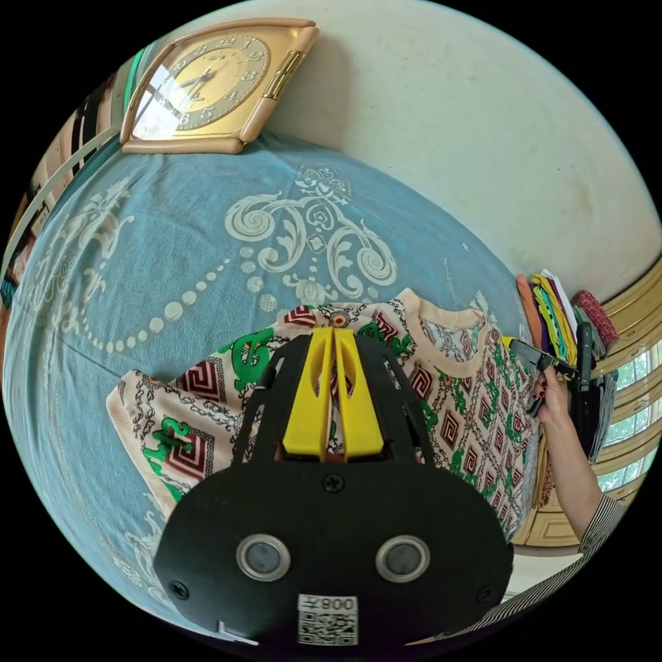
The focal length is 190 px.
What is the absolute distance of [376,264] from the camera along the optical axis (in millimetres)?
259

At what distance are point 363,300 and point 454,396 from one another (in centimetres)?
19.2

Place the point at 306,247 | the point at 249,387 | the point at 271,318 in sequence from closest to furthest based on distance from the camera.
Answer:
the point at 249,387
the point at 271,318
the point at 306,247

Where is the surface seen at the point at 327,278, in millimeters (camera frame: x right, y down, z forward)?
(-6, -69, 223)

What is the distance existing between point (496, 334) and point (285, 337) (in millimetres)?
446

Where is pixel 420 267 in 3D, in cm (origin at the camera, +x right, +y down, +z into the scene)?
(15.0, -11.6, 29.6)

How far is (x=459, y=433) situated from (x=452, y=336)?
0.489 ft

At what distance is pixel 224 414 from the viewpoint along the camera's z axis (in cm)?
13.3

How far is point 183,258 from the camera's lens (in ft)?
0.54

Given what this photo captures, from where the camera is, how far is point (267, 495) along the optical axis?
0.139ft

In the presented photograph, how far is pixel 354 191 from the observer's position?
302 millimetres

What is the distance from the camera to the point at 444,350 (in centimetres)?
25.8

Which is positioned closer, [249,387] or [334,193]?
[249,387]

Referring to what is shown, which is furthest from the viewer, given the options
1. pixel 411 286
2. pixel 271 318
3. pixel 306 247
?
pixel 411 286

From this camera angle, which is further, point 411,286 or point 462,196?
point 462,196

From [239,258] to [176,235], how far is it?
0.303 ft

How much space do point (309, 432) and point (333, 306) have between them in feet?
0.52

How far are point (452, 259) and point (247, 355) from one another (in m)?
0.43

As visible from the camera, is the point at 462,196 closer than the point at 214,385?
No

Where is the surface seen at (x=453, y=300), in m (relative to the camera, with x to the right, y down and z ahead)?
(0.218, -0.065, 0.306)

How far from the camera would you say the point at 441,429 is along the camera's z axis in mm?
215

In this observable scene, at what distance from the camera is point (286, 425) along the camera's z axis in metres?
0.07

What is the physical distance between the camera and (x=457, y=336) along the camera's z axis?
0.924 feet
